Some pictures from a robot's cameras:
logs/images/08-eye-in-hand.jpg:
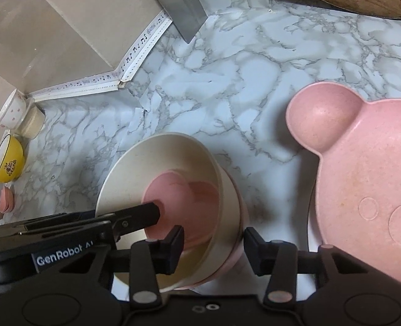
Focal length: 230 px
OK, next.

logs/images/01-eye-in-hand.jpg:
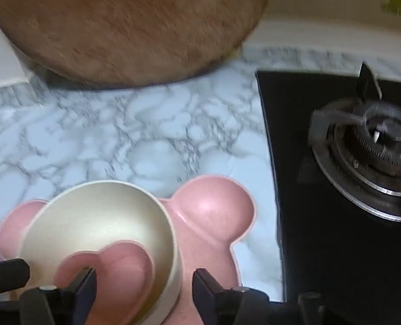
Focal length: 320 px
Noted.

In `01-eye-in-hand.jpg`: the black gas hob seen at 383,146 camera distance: 0.344 metres
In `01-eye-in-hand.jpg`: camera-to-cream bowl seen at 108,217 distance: 0.229 metres
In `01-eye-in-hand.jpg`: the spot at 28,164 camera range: 0.410 metres
